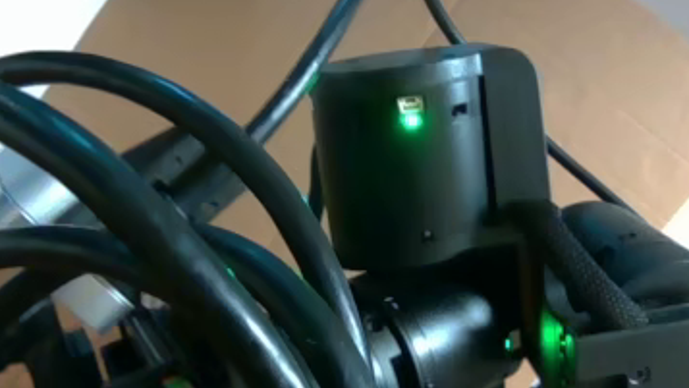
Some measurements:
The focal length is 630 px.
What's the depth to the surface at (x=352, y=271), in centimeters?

~20.6 cm

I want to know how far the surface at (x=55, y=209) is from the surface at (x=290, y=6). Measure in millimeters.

~781 mm

